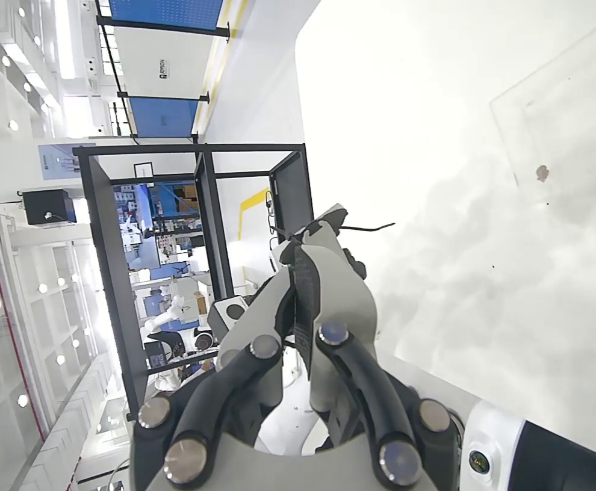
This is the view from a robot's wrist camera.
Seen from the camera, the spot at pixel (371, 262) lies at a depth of 18.5 in.
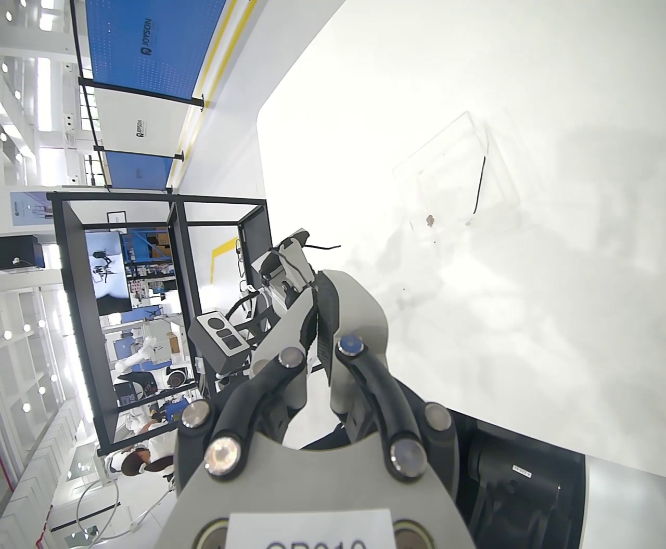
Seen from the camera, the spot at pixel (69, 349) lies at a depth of 137.2 in.
